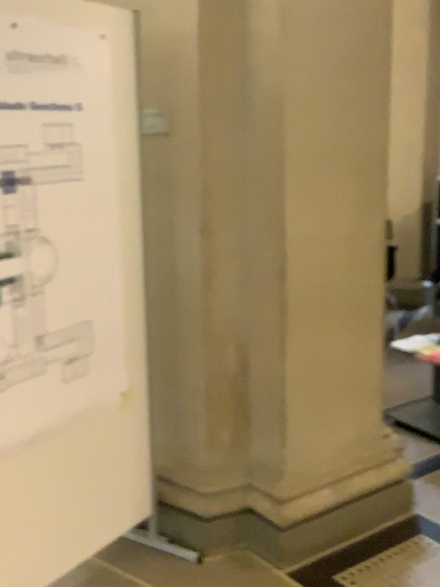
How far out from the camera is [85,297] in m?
2.43

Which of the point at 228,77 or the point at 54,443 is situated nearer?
the point at 54,443

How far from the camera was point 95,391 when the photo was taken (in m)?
2.52

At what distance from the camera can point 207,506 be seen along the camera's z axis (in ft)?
9.36

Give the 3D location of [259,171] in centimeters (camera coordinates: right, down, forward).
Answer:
(14, -43, 264)

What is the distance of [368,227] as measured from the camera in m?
2.80

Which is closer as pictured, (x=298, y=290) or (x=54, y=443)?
(x=54, y=443)

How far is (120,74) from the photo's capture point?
246cm

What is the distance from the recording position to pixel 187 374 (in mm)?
2842

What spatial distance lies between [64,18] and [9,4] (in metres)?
0.22

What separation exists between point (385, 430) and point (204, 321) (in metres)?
0.98

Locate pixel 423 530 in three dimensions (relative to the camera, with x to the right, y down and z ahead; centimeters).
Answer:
(80, 93, 292)

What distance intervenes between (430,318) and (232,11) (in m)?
2.45

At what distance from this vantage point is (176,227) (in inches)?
107

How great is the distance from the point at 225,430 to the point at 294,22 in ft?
4.91

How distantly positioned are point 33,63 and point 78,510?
1.41m

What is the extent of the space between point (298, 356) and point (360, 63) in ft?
3.55

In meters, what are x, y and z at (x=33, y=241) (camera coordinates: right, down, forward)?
(-0.54, -0.15, 2.21)

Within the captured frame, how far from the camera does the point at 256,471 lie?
289 cm

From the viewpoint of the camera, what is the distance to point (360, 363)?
294cm
